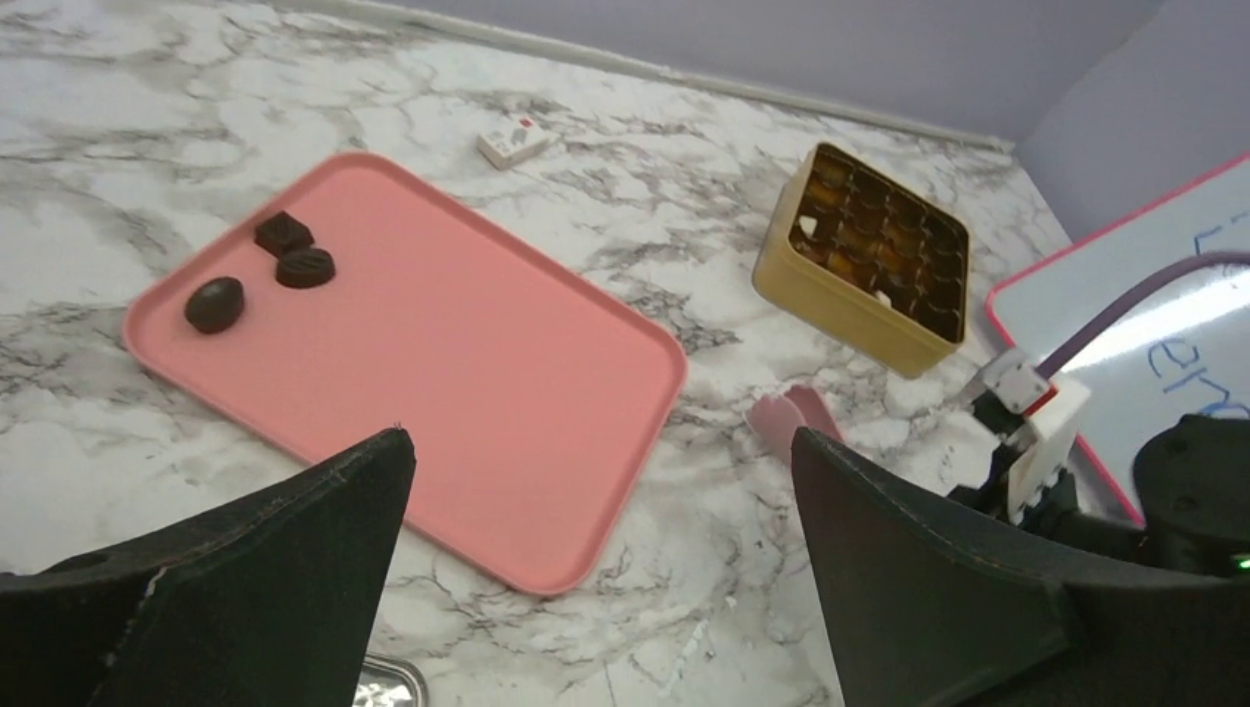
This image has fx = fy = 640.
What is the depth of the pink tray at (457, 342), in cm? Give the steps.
True size ≈ 30.9 cm
Opposite edges: (221, 236), (633, 483)
Apparent size = √((633 - 221)² + (483 - 236)²) = 480 px
Distance from the camera = focal length · true size / apparent size = 640 · 30.9 / 480 = 41.2 cm
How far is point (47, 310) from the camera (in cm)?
35.5
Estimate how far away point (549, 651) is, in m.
0.36
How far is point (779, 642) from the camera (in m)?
0.41
